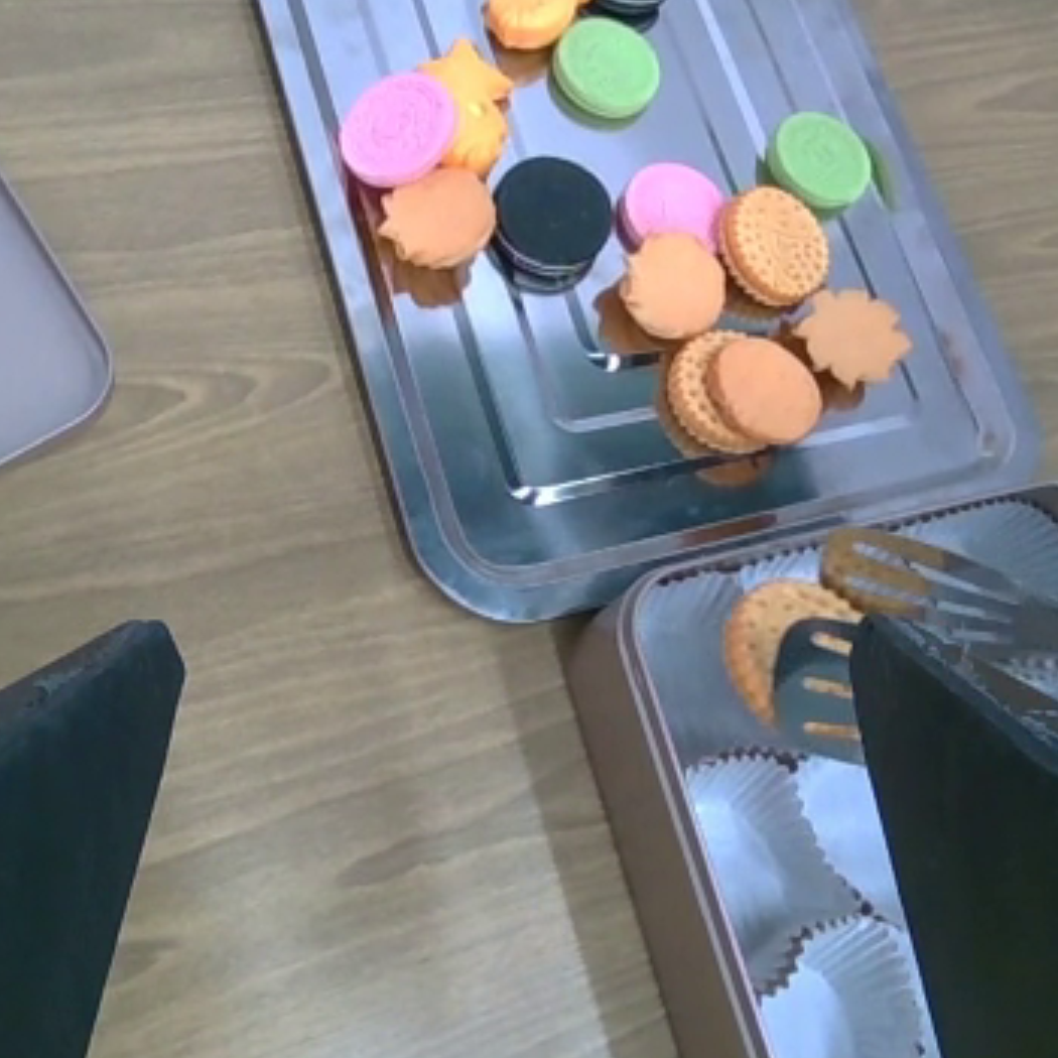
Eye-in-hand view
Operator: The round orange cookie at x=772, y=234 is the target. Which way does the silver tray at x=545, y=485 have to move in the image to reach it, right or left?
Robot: right
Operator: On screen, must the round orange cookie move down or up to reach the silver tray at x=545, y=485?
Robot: down
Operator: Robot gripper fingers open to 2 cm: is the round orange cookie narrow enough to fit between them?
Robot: No
